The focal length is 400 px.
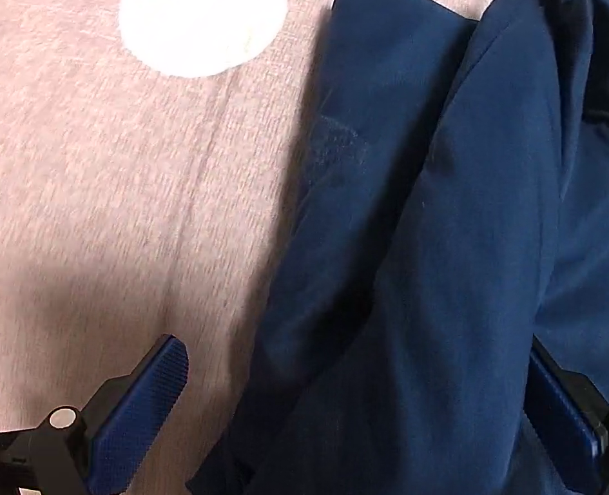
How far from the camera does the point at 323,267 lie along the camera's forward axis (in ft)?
0.361

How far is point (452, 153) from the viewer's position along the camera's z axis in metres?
0.089

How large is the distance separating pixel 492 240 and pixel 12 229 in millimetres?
151

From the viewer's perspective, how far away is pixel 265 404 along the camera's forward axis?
11.1 cm

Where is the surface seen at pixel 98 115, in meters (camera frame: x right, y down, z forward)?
(-0.075, -0.045, 0.121)

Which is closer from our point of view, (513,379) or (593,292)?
(513,379)

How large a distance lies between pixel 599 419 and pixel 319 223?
0.090 meters

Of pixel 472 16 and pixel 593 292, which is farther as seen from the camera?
pixel 472 16

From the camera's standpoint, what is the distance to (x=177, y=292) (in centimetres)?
12.8

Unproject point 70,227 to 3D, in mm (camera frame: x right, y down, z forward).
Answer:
(-81, -5, 118)

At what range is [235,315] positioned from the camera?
0.438 feet

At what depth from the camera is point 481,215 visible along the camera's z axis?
3.25 inches

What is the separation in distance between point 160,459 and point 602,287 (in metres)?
0.170

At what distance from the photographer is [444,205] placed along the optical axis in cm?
8.6

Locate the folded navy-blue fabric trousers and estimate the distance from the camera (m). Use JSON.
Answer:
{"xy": [477, 276], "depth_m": 0.079}

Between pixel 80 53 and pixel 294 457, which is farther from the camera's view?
pixel 80 53

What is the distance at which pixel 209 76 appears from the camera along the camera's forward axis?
0.132 meters

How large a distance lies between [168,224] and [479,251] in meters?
0.098
